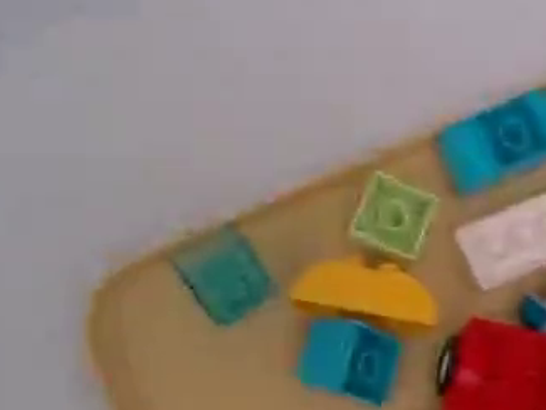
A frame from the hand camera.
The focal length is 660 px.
width across the yellow block:
0.02 metres
the yellow block actual length:
0.06 metres
viewer distance to the yellow block:
0.29 metres
